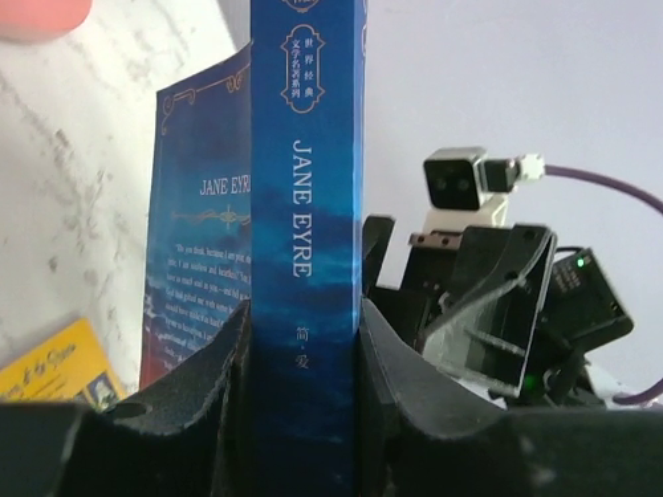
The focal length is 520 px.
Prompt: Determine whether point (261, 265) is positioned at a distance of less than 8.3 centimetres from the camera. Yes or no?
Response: no

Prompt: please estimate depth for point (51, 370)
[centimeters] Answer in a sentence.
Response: Point (51, 370) lies at roughly 30.8 centimetres from the camera.

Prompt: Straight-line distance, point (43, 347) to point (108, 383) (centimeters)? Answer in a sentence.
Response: In the real scene, point (43, 347) and point (108, 383) are separated by 5.7 centimetres, point to point.

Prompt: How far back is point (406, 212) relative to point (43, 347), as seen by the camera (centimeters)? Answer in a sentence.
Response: Depth-wise, point (406, 212) exceeds point (43, 347) by 50.4 centimetres.

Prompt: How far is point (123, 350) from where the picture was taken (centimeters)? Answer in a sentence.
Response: In camera coordinates, point (123, 350) has a depth of 37.5 centimetres.

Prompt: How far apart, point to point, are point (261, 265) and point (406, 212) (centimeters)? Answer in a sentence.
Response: Between point (261, 265) and point (406, 212), the distance is 71.1 centimetres.

